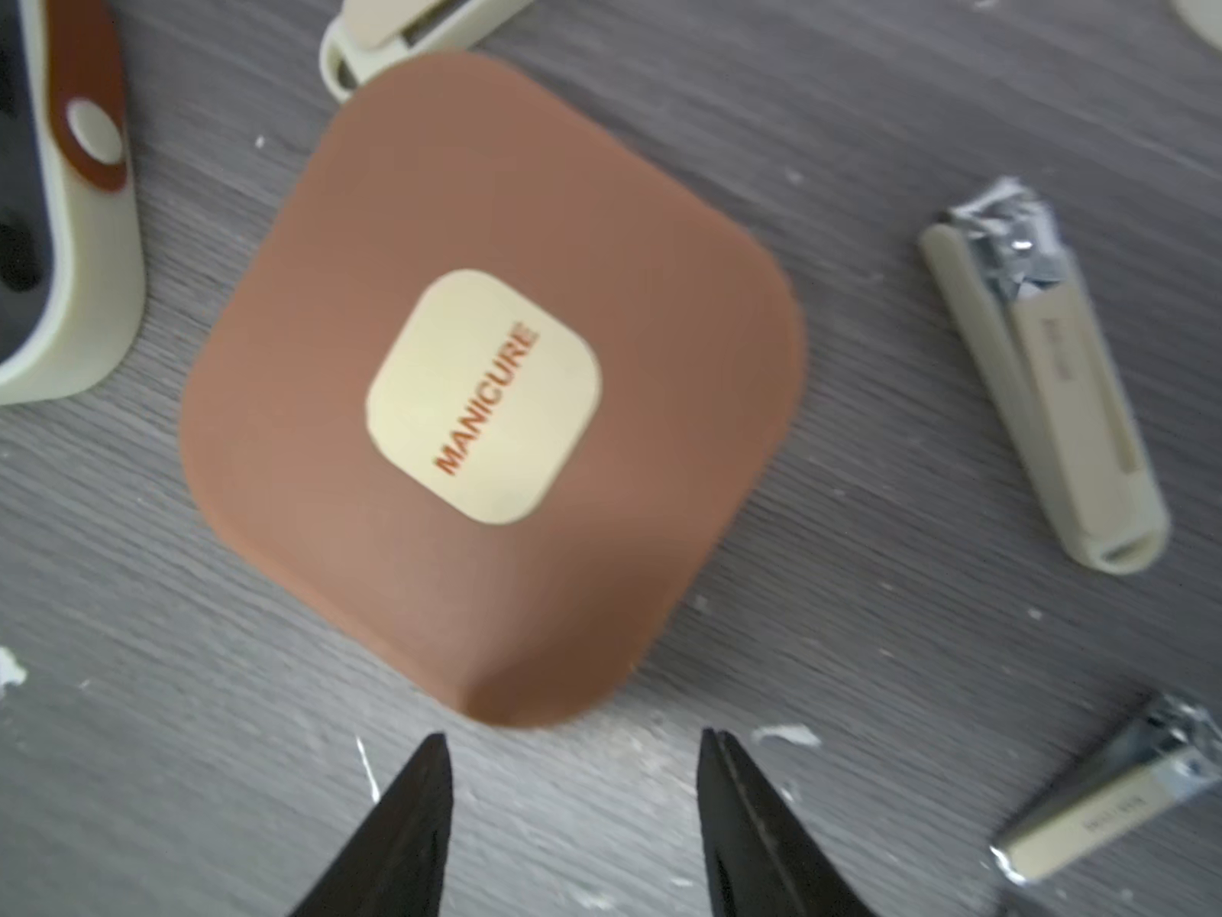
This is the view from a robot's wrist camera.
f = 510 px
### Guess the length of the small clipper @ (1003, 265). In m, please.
roughly 0.085 m

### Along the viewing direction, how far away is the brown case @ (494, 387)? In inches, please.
roughly 3.8 in

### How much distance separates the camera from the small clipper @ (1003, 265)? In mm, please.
roughly 108 mm

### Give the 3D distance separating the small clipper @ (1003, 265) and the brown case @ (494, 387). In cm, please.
roughly 10.9 cm

